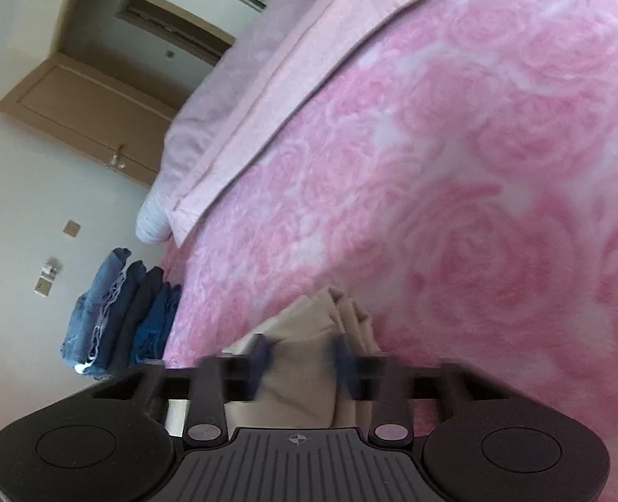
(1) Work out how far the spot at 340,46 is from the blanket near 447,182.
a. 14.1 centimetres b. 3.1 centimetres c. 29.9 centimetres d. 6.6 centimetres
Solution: c.
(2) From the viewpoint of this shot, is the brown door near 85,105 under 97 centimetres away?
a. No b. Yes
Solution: a.
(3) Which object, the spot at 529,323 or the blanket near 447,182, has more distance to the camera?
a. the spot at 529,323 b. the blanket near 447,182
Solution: b.
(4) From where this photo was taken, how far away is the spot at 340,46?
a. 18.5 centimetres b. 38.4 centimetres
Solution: b.
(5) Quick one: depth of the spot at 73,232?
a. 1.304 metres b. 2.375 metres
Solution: a.
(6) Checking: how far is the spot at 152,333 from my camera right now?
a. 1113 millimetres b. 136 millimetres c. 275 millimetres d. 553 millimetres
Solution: d.
